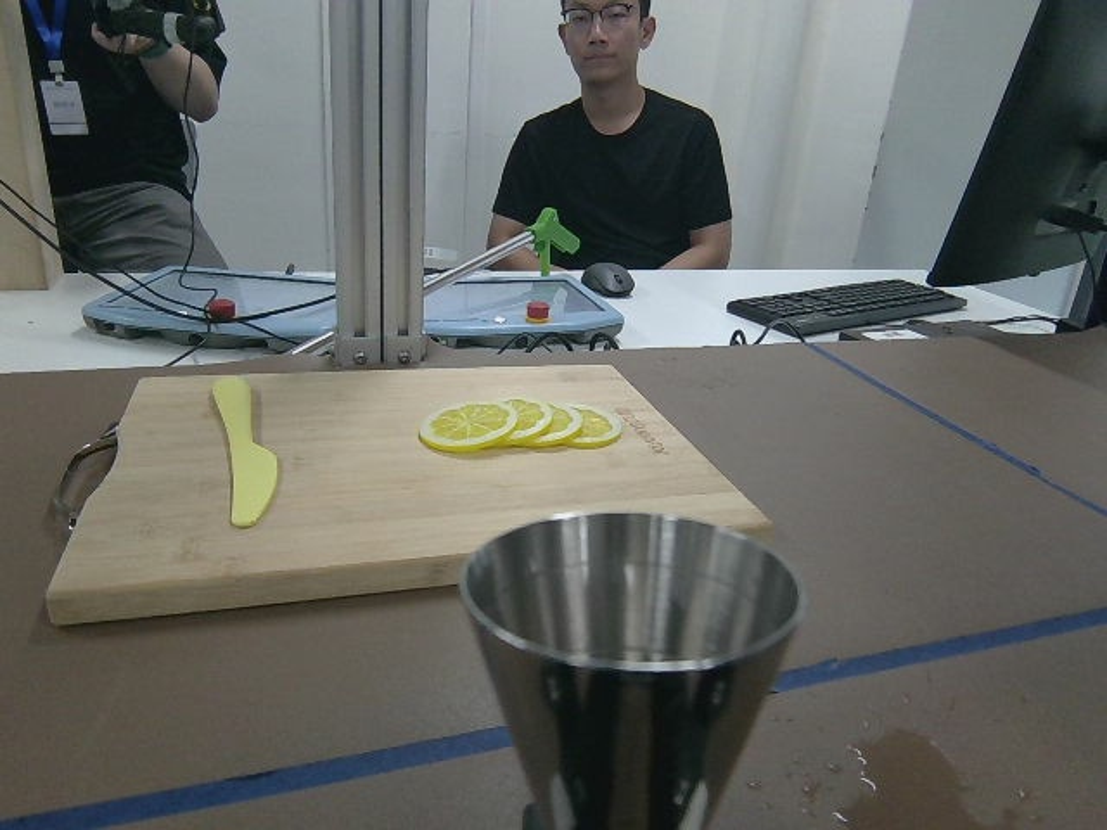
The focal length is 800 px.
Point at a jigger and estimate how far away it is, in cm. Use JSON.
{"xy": [635, 630], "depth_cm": 14.6}
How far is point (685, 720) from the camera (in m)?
0.101
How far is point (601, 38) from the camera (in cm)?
159.4
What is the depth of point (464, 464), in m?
0.445
